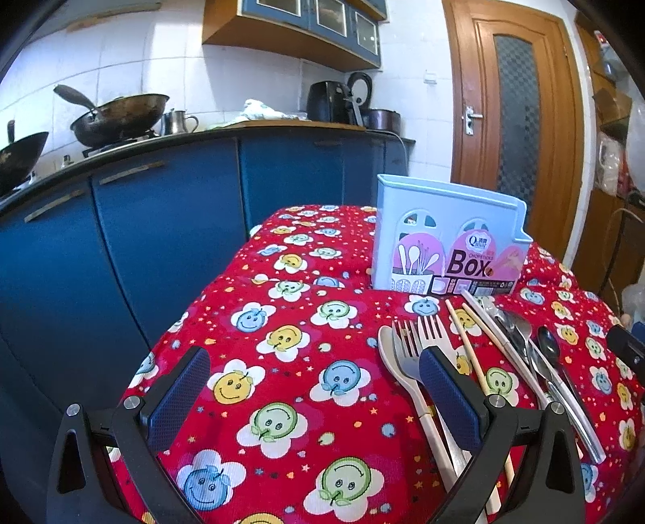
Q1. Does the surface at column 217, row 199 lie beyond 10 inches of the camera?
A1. Yes

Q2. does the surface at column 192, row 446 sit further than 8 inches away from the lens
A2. No

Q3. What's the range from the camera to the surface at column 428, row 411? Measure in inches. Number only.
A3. 4.9

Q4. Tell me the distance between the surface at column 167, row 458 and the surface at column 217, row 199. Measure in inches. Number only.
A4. 23.1

